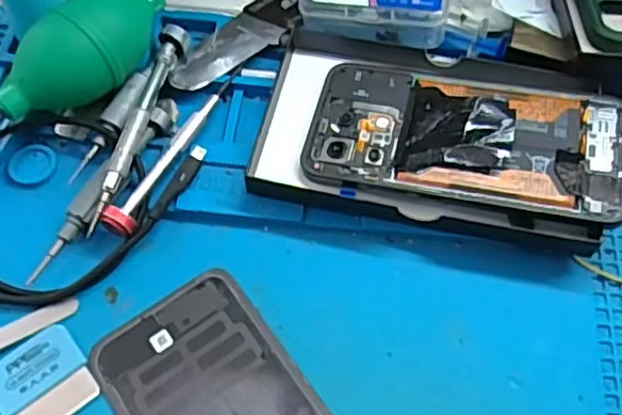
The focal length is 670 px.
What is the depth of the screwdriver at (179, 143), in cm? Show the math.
Opposite edges: (238, 70), (98, 218)
Actual size across the view ≈ 10.7 cm
Size in pixels = √((238 − 98)² + (218 − 70)²) = 204 px
Depth = focal length × actual size / size in pixels = 670 × 10.7 / 204 = 35.1 cm
